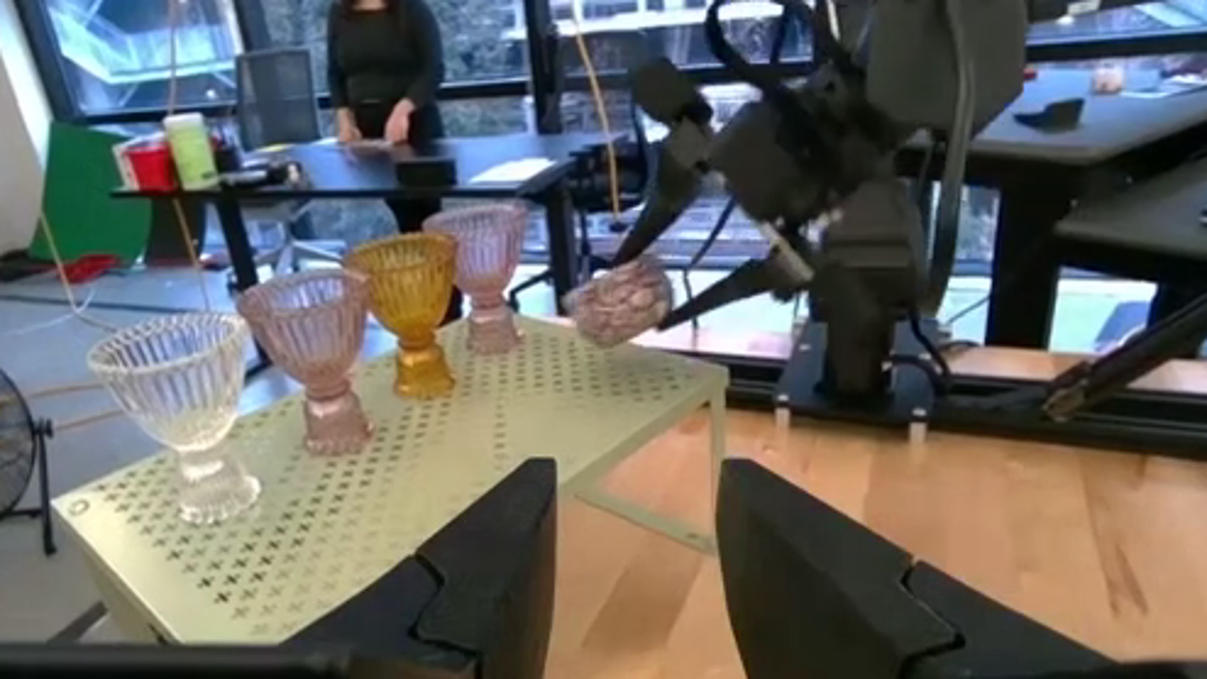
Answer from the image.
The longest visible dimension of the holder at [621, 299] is 6.0 centimeters.
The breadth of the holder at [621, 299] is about 4.2 centimeters.
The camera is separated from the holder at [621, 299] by 46.4 centimeters.
